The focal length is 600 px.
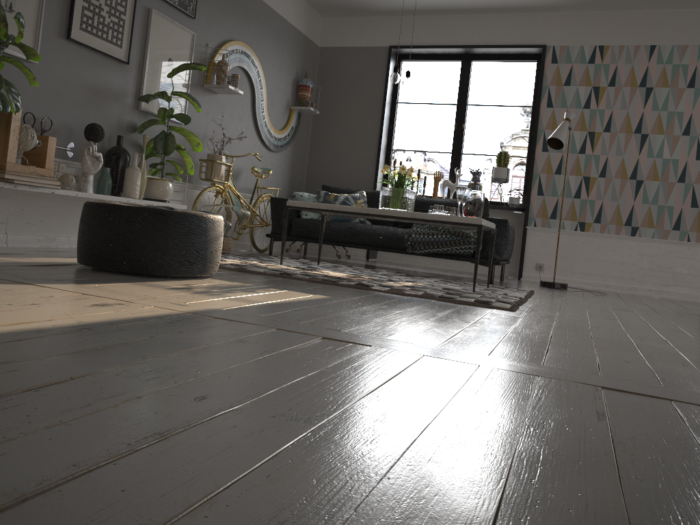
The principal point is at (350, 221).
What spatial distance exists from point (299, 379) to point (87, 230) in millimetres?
2041

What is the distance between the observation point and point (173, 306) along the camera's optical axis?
2107mm

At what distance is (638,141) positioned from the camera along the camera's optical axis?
6364 mm

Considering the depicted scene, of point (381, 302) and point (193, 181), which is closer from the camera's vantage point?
point (381, 302)

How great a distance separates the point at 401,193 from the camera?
175 inches

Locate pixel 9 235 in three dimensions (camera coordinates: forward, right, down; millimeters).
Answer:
(3750, -2113, 89)

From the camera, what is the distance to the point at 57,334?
1486 millimetres

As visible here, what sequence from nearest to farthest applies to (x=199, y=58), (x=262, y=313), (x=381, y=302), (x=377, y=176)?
(x=262, y=313) → (x=381, y=302) → (x=199, y=58) → (x=377, y=176)

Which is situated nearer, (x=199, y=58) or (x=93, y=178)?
(x=93, y=178)

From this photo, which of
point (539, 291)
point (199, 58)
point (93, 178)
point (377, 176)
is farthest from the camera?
point (377, 176)

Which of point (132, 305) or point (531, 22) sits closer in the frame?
point (132, 305)

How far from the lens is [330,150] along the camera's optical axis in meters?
7.59

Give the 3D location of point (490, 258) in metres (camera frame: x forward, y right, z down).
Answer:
(4.61, 1.07, 0.29)

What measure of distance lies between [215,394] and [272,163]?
584 cm

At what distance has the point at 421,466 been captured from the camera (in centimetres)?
89

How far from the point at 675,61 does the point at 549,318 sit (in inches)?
179

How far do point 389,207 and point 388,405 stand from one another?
10.9 ft

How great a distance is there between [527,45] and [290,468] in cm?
673

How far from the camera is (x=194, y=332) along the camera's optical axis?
168cm

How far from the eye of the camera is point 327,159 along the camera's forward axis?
760 centimetres

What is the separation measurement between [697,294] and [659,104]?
6.50 feet

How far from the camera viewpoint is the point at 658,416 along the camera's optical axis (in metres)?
1.33

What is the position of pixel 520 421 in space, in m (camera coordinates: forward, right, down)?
(1.17, 0.33, 0.39)
